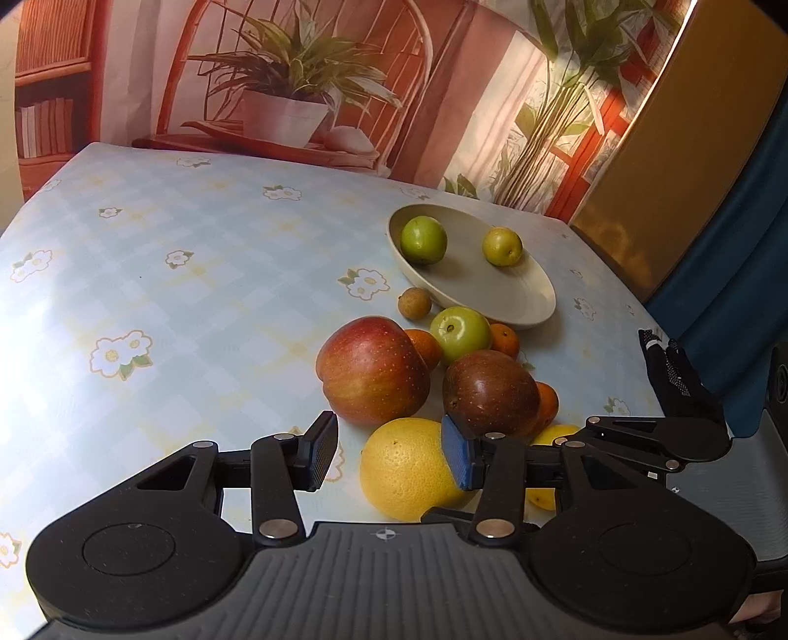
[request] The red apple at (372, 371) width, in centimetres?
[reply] 6.8cm
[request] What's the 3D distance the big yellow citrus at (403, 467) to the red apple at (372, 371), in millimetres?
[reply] 55mm
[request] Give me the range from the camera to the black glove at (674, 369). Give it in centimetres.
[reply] 39.9cm
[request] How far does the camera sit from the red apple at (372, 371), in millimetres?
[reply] 198mm
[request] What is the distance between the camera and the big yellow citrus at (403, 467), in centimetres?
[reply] 16.7cm
